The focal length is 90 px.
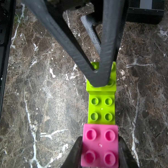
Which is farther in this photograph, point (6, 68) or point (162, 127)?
point (6, 68)

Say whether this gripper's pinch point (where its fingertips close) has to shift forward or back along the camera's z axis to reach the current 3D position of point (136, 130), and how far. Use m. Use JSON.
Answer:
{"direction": "forward", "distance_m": 0.106}

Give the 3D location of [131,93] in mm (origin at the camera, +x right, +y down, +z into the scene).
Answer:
(119, 22, 220)

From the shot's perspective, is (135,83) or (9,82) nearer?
(135,83)

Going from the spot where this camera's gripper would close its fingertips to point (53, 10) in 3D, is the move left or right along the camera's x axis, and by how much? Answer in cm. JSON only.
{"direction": "left", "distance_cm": 3.6}

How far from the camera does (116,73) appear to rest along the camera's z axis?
24.5cm

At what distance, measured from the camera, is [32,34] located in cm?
33.3

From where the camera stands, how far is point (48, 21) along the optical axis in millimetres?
69

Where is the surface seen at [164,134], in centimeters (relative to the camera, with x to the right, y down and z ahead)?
(18.0, 10.7, 18.3)

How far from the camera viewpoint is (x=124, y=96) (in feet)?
0.73

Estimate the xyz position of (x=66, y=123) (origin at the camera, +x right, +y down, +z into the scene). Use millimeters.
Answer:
(-40, 91, 240)

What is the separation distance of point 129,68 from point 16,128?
0.32 m

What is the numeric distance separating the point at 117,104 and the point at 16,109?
26.7 centimetres

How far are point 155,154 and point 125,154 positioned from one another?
0.642 ft

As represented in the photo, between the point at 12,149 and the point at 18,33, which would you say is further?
the point at 18,33

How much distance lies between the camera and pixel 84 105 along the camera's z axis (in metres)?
0.24

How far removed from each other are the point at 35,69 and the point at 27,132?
0.16 metres

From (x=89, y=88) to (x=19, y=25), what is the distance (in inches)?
14.98

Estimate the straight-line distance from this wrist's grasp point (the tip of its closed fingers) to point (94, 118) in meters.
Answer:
0.02

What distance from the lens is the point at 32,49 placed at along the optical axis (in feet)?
1.04

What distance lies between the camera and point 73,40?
7.7cm

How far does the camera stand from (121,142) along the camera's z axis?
0.08 metres

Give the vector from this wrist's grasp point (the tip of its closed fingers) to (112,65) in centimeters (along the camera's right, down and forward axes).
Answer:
(1.5, -7.1, 0.6)

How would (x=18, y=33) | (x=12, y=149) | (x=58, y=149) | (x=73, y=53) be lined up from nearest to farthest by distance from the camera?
(x=73, y=53) → (x=58, y=149) → (x=12, y=149) → (x=18, y=33)

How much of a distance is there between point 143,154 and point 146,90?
13.6 cm

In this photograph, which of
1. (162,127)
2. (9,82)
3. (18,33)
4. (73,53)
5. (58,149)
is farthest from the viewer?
(18,33)

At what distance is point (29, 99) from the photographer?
0.915ft
